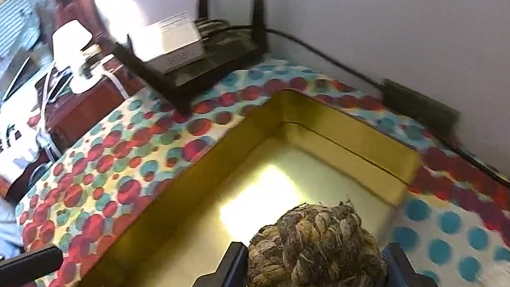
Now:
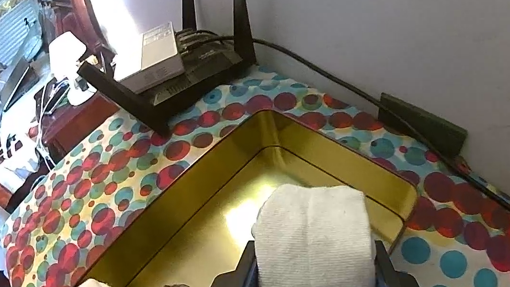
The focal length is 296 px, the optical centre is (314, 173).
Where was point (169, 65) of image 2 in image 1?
[191, 50]
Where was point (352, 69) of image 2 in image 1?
[358, 57]
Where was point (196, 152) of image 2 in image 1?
[218, 128]
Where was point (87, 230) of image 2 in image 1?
[112, 200]
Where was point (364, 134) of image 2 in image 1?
[369, 113]
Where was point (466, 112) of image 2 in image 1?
[458, 95]
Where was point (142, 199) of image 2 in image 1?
[169, 170]
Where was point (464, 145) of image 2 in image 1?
[456, 125]
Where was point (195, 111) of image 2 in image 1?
[214, 93]
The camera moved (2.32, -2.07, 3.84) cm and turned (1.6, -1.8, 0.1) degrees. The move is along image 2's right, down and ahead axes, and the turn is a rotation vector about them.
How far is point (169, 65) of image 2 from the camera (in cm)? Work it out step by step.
Same point in image 1: (191, 50)
Lens distortion: too large to triangulate
Depth ≈ 30.0 cm
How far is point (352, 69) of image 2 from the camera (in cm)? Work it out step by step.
Same point in image 1: (358, 57)
Lens distortion: too large to triangulate
Depth ≈ 30.8 cm
